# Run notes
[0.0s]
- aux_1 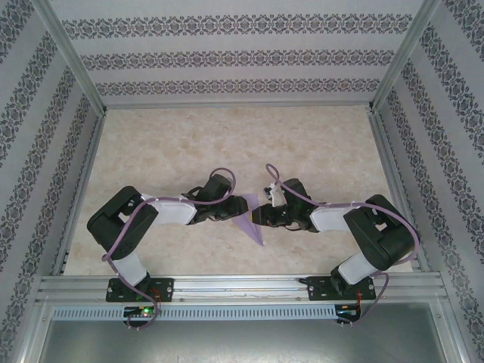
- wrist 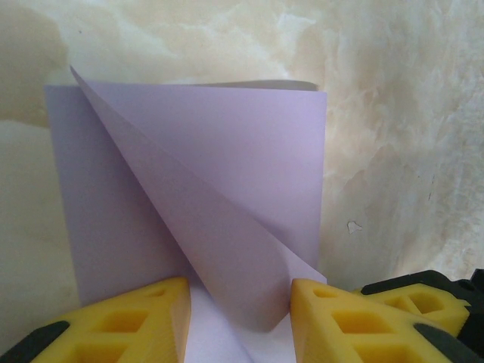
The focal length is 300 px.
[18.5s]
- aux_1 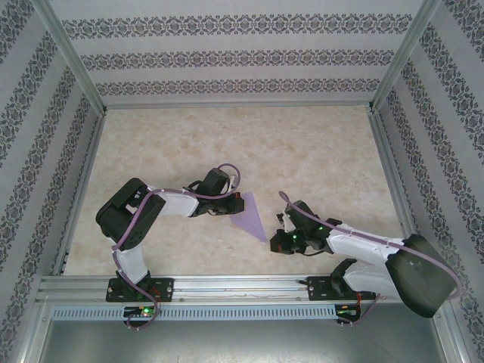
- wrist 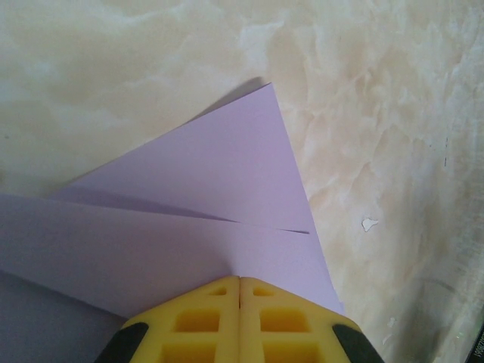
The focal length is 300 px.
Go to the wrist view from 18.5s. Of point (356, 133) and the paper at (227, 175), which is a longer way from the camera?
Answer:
Point (356, 133).
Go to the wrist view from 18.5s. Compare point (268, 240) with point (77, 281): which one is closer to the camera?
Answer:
Point (77, 281).
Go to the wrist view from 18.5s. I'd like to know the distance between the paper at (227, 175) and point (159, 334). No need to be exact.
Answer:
Around 5 cm.
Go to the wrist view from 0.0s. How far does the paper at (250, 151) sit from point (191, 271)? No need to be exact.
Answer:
Around 4 cm.
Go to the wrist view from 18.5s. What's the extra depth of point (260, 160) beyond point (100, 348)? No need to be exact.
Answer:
Around 3 cm.
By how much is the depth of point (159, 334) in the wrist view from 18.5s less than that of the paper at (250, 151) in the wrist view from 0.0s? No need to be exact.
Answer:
4 cm.
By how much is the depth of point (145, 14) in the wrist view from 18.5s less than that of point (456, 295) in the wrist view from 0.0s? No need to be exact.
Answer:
5 cm.
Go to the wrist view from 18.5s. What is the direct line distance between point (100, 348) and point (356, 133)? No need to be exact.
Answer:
Around 13 cm.
